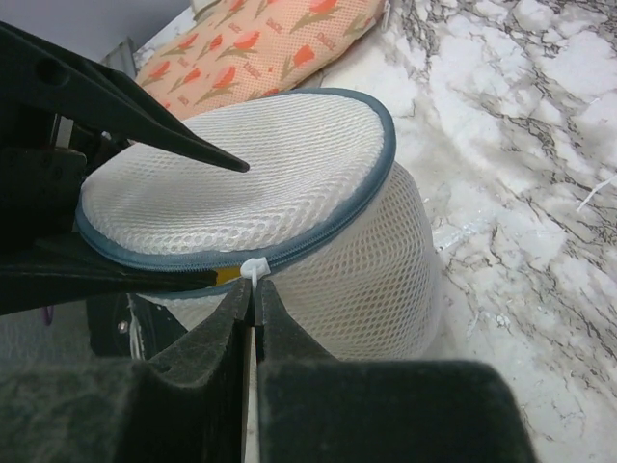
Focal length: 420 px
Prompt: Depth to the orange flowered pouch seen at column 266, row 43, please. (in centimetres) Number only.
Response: 40.4

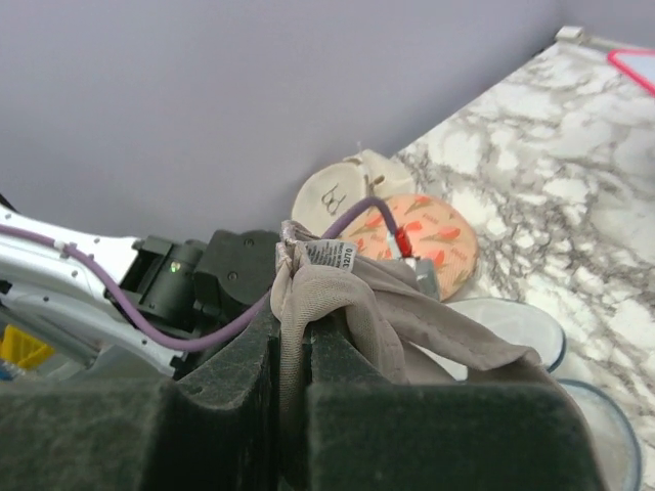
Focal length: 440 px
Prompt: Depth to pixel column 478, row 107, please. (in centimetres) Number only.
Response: 76.7

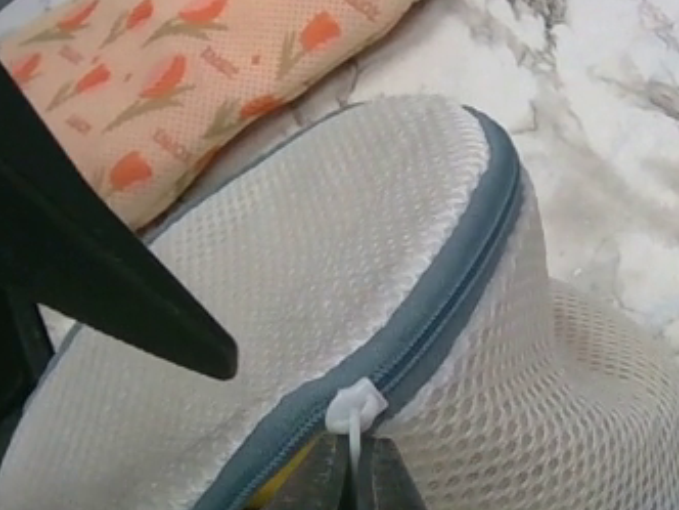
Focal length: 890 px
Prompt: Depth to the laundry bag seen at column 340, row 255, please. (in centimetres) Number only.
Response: 18.3

